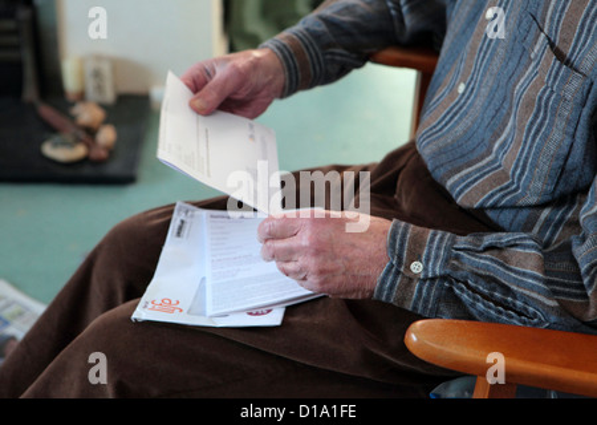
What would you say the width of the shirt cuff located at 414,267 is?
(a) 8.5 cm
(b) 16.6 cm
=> (a) 8.5 cm
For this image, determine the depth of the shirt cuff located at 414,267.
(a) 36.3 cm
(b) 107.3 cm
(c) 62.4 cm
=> (b) 107.3 cm
